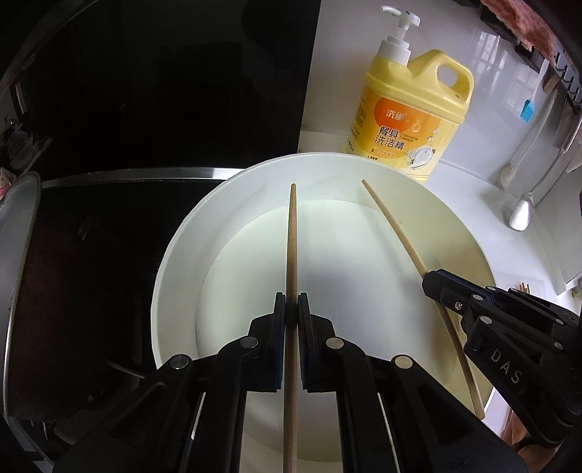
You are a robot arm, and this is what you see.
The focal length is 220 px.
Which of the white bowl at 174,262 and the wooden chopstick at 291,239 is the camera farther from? The wooden chopstick lies farther out.
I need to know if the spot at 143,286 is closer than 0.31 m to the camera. yes
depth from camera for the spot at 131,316 Approximately 0.136 m.
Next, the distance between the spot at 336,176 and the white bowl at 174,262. It comes to 0.173 m.
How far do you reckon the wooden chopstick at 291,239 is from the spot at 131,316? About 0.142 m, straight-line.
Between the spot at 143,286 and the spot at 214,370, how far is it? Straight line: 0.165 m.
